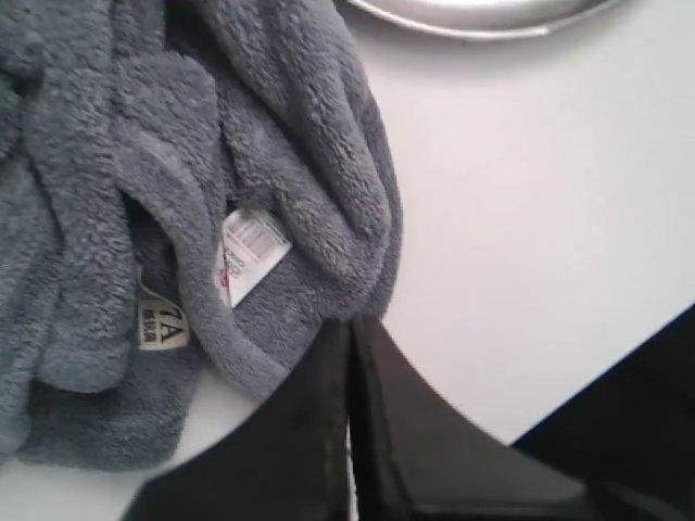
Checking the white label tag located at (x=248, y=253) against the spot at (x=648, y=153), the one with less depth is the white label tag located at (x=248, y=253).
The spot at (x=493, y=205) is at a depth of 26.5 cm.
Between the white label tag located at (x=248, y=253) and the spot at (x=648, y=153), the distance is 20.6 cm.
Between the spot at (x=437, y=216) and the spot at (x=230, y=442), the object deeper in the scene is the spot at (x=437, y=216).
From the camera's viewpoint, the farther of the spot at (x=472, y=365) and the spot at (x=86, y=47) is the spot at (x=472, y=365).
In camera coordinates, the spot at (x=568, y=388) has a depth of 28.2 cm.
